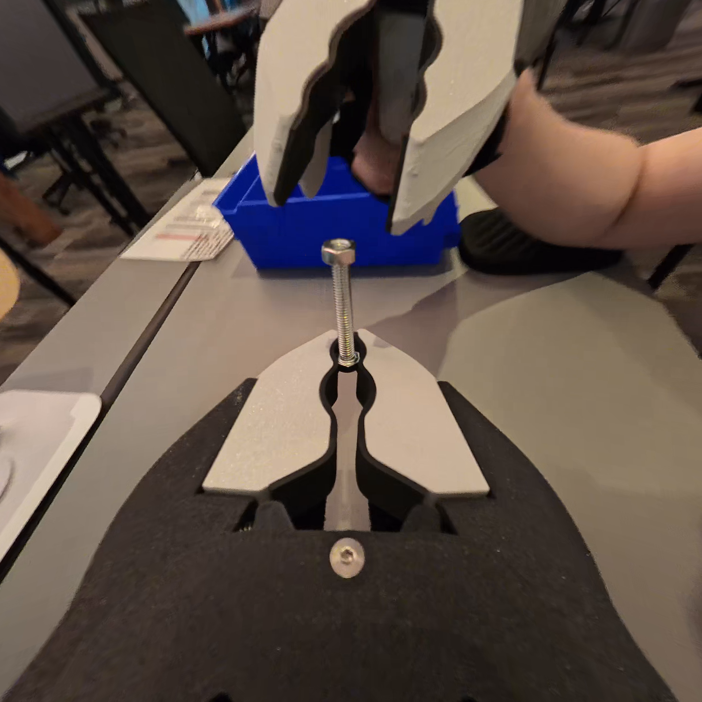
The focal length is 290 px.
The blue plastic bin at pixel (341, 228) vs the small silver hex nut at pixel (338, 252), which is nearer the lens? -> The small silver hex nut
How much extra depth does the printed sheet at pixel (186, 236) have over the grey table at pixel (550, 380) in inches? -> About 10.2 inches
From this vantage point, how far off is the long silver threaded bolt at pixel (343, 308) in inches? -> About 3.8 inches
